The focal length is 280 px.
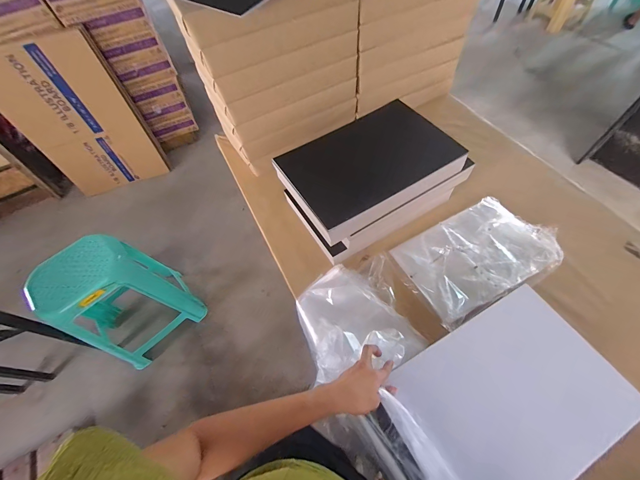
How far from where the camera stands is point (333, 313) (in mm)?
649

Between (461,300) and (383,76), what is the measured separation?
28.48 inches

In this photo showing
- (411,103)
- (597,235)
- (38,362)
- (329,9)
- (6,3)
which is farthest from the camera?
(38,362)

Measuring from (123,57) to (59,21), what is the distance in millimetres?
341

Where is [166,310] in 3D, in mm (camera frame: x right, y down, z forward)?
(-984, 450, 1815)

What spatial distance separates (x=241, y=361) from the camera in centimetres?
163.7

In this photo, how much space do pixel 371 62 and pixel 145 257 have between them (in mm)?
1516

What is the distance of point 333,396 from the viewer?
42.7 cm

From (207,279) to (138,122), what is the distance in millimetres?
1496

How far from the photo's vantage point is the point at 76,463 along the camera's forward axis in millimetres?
187

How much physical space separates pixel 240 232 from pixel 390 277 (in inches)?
63.48

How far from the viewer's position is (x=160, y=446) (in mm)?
331

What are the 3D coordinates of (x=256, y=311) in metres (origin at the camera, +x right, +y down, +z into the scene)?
(-0.401, 0.448, 1.777)

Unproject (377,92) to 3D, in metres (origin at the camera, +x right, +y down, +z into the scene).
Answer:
(0.193, -0.493, 0.946)

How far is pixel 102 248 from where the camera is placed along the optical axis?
3.985 ft

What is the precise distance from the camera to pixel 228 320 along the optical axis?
1754 millimetres

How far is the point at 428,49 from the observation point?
90.6 cm

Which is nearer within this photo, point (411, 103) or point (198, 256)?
point (411, 103)

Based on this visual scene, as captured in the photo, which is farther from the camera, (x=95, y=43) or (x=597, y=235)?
(x=95, y=43)

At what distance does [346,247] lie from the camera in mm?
677

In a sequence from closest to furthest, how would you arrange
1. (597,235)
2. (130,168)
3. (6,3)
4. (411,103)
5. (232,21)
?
1. (232,21)
2. (597,235)
3. (411,103)
4. (6,3)
5. (130,168)

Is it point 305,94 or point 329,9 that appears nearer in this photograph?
point 329,9

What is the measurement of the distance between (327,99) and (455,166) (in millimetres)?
443
